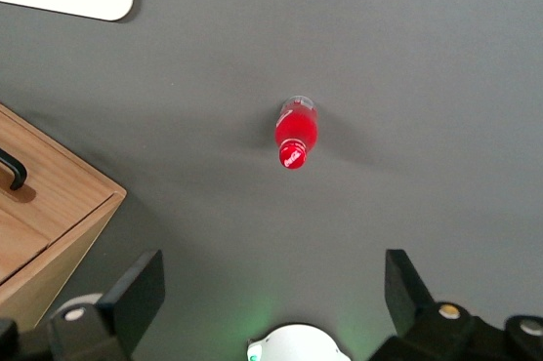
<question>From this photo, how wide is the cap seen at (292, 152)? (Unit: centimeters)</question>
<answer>2.7 centimeters.</answer>
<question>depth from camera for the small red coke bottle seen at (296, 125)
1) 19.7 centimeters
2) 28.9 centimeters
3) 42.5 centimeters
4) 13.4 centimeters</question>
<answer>3)</answer>
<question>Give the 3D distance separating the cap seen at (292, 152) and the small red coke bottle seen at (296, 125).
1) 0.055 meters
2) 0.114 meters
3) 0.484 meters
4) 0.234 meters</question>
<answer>1)</answer>
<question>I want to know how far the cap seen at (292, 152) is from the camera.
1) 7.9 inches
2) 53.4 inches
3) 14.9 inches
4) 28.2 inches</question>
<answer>3)</answer>
